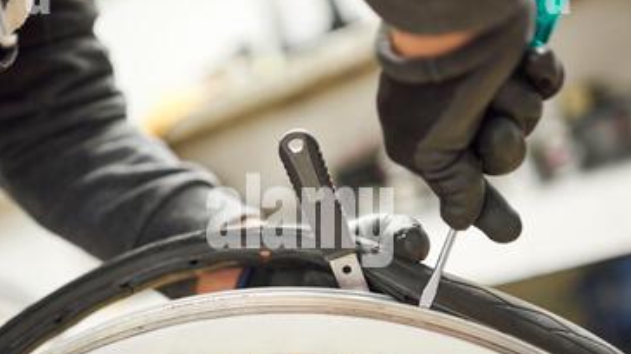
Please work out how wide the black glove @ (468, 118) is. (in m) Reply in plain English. About 0.112 meters across.
